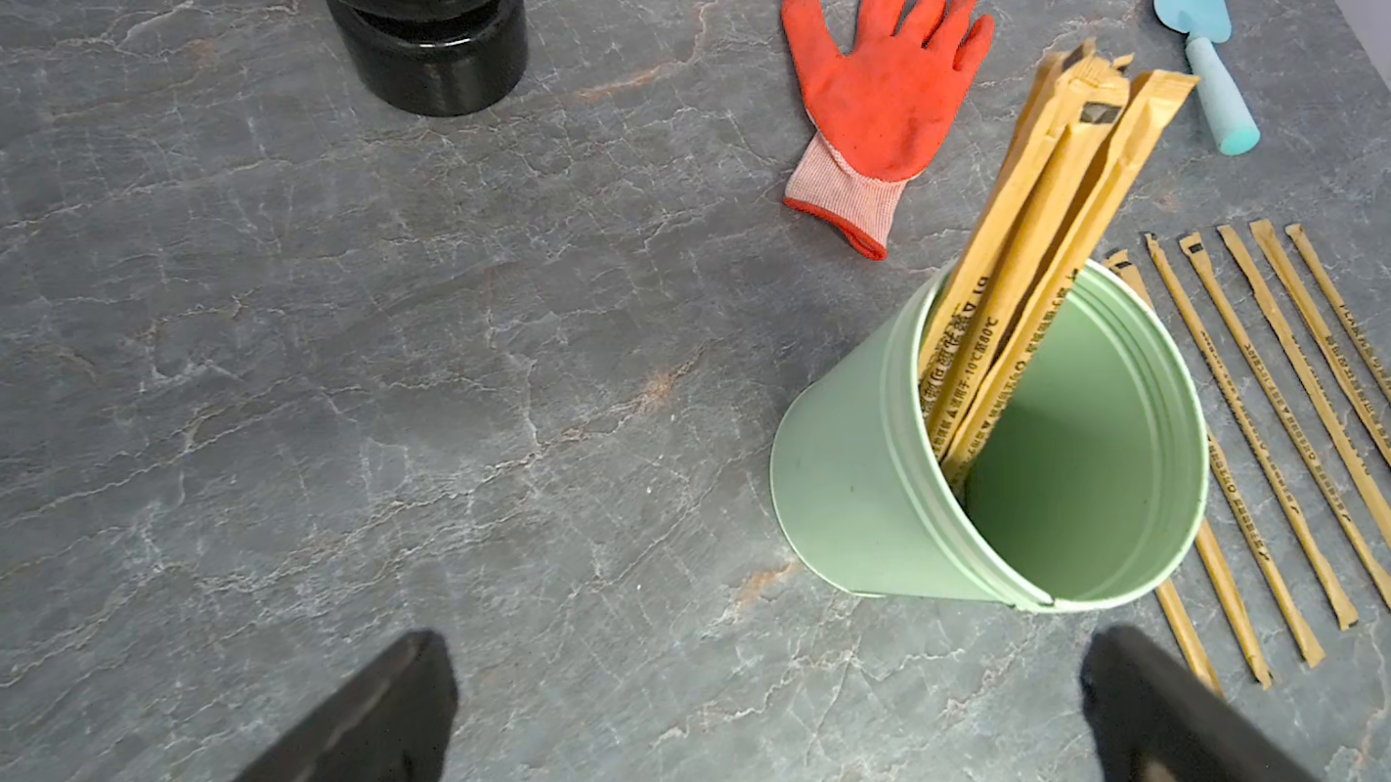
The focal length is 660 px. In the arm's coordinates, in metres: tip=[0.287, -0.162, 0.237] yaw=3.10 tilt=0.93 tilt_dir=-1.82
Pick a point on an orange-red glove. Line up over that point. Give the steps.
Orange-red glove: at (888, 93)
Spot straight below the gripper: (629, 636)
Error right in the picture ≈ 0.140 m
Error up in the picture ≈ 0.291 m
Picture right, in the arm's axes = (cos(yaw), sin(yaw)) = (cos(3.10), sin(3.10)) = (-0.999, 0.042)
Picture up, in the arm's axes = (-sin(yaw), cos(yaw)) = (-0.042, -0.999)
Move = error right × picture right + error up × picture up = 0.140 × (-0.999, 0.042) + 0.291 × (-0.042, -0.999) = (-0.152, -0.285) m
Target = tip + move = (0.287, -0.162) + (-0.152, -0.285) = (0.135, -0.447) m
Length of the move = √((-0.152)² + (-0.285)²) = 0.323 m
Lined up already (within 0.02 m)? 0.323 ≥ 0.02, so no
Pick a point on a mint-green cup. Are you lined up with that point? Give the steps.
Mint-green cup: at (1083, 516)
Spot straight below the gripper: (629, 636)
Error right in the picture ≈ 0.154 m
Error up in the picture ≈ 0.037 m
Picture right, in the arm's axes = (cos(yaw), sin(yaw)) = (cos(3.10), sin(3.10)) = (-0.999, 0.042)
Picture up, in the arm's axes = (-sin(yaw), cos(yaw)) = (-0.042, -0.999)
Move = error right × picture right + error up × picture up = 0.154 × (-0.999, 0.042) + 0.037 × (-0.042, -0.999) = (-0.155, -0.030) m
Target = tip + move = (0.287, -0.162) + (-0.155, -0.030) = (0.132, -0.192) m
Length of the move = √((-0.155)² + (-0.030)²) = 0.158 m
Lined up (within 0.02 m)? 0.158 ≥ 0.02, so no
